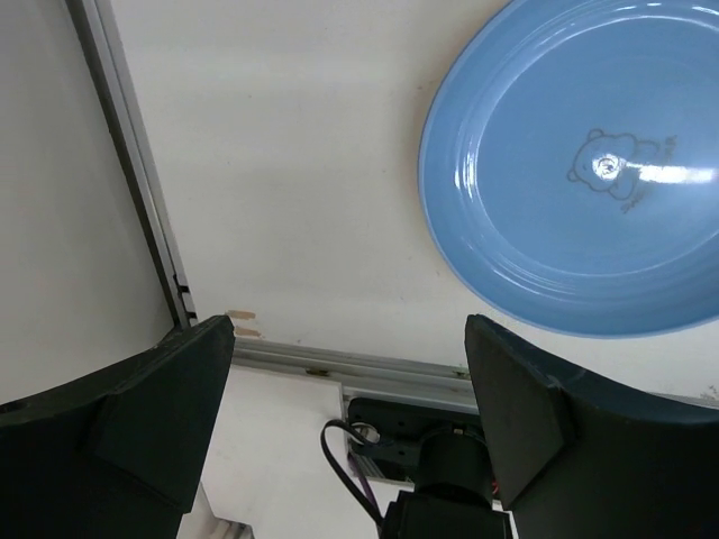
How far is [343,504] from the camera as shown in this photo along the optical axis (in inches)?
18.85

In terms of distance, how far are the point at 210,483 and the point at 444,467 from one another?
1.062 feet

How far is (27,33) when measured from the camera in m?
0.308

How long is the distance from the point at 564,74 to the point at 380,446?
0.342 metres

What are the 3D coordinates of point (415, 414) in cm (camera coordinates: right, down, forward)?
(4.6, 12.3, 38.7)

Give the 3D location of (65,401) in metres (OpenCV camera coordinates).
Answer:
(-0.052, 0.022, 0.076)

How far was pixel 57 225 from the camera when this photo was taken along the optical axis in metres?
0.344

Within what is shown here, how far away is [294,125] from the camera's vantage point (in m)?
0.285

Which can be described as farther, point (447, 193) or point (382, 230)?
point (382, 230)

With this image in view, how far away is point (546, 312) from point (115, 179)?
0.363 metres

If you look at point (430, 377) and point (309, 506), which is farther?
point (309, 506)

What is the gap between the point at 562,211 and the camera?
258mm

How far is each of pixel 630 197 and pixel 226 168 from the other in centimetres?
26.0

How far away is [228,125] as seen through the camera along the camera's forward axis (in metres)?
0.297

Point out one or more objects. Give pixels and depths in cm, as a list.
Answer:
- blue plate [584, 168]: 24.4 cm

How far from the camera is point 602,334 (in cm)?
26.6

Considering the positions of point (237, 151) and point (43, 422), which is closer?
point (43, 422)

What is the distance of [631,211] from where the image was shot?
248 mm
